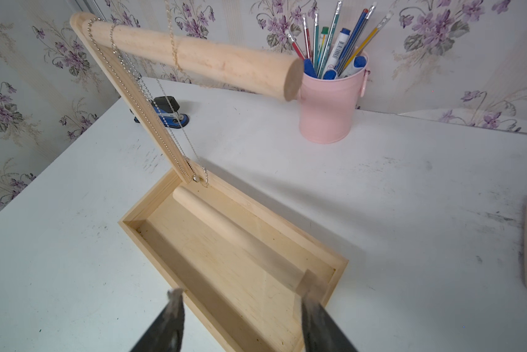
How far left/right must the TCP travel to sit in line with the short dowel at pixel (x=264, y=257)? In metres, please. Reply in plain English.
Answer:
The lateral move that lines the hand up with the short dowel at pixel (x=264, y=257) is 0.017 m right.
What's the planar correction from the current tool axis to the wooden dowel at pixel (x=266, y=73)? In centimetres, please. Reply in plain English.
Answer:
To center the wooden dowel at pixel (x=266, y=73) on the tool axis, the gripper moves 1.2 cm right and 8.8 cm up.
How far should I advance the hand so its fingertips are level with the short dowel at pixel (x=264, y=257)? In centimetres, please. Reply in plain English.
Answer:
Projected onto the approach axis, the distance from the fingertips to the short dowel at pixel (x=264, y=257) comes to 4.8 cm.
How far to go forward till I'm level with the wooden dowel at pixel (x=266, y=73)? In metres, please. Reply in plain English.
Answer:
The approach-axis offset between the TCP and the wooden dowel at pixel (x=266, y=73) is 0.043 m.
